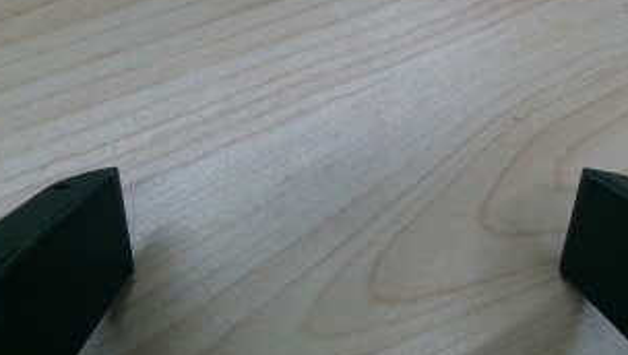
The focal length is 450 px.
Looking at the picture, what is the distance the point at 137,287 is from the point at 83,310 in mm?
14

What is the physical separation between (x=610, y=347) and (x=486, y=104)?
49 mm

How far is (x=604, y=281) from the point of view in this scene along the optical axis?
0.06 metres

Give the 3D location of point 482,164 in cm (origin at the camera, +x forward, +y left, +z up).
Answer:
(8.6, -3.2, 0.3)

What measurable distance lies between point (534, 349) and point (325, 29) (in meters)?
0.07

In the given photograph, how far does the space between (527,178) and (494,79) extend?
0.02m

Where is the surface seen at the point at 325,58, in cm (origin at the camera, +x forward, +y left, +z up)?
(9.6, -0.2, 2.5)

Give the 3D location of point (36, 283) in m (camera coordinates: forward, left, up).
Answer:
(0.052, 0.033, -0.012)

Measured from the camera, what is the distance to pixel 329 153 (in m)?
0.09

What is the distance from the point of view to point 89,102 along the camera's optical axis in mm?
90

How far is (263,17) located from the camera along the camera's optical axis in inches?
3.97

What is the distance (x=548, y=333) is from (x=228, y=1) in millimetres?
93

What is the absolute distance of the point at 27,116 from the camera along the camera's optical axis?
0.09 m

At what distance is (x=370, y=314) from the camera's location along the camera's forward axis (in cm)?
7.4

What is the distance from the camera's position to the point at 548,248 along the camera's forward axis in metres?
0.08

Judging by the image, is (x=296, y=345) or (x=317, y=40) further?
(x=317, y=40)

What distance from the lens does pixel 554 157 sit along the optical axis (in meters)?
0.09

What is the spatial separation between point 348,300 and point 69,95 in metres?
0.07

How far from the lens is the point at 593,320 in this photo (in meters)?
0.07
